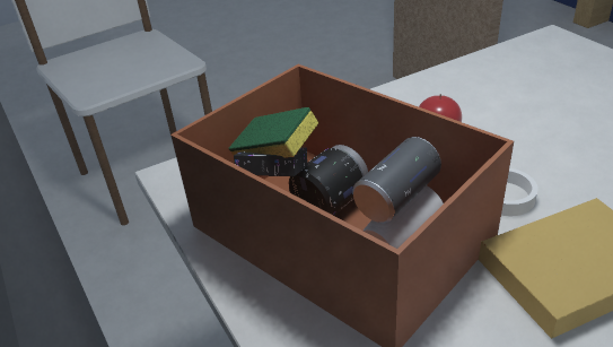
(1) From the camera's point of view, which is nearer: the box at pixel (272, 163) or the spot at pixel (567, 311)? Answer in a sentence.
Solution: In the comparison between the box at pixel (272, 163) and the spot at pixel (567, 311), the closer to the camera is the spot at pixel (567, 311).
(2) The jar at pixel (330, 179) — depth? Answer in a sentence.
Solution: The range from the camera to the jar at pixel (330, 179) is 85.3 centimetres.
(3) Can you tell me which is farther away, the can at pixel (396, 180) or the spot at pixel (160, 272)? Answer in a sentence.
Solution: Of the can at pixel (396, 180) and the spot at pixel (160, 272), the camera is farther from the spot at pixel (160, 272).
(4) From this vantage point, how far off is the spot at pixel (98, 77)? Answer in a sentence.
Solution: From the viewpoint of this photo, the spot at pixel (98, 77) is 189.4 centimetres away.
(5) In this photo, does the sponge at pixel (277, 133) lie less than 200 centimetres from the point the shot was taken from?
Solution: yes
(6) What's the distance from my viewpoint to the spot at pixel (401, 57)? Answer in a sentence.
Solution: In camera coordinates, the spot at pixel (401, 57) has a depth of 261.0 centimetres.
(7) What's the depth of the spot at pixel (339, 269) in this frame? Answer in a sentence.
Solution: The depth at the spot at pixel (339, 269) is 69.3 centimetres.
